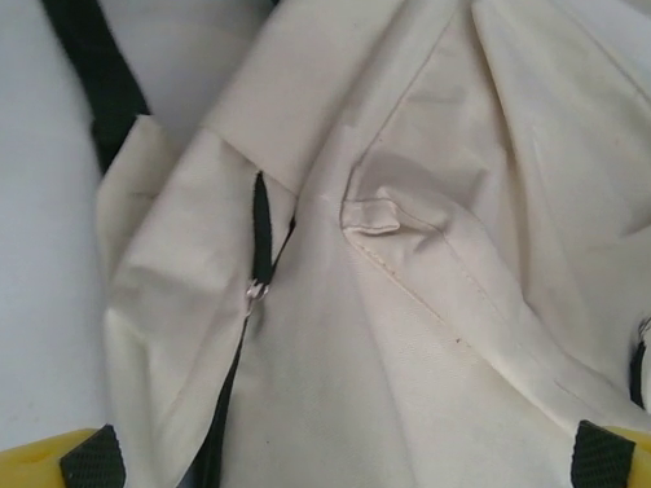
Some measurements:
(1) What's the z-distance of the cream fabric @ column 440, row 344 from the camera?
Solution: 9.7 inches.
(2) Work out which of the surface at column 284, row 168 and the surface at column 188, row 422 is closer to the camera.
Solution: The surface at column 188, row 422.
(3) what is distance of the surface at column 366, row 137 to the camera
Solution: 9.7 inches.
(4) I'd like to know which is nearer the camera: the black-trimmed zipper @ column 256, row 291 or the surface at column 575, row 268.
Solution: The black-trimmed zipper @ column 256, row 291.
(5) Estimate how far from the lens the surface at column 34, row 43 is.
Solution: 9.1 inches.
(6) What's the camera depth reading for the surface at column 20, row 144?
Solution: 8.7 inches.
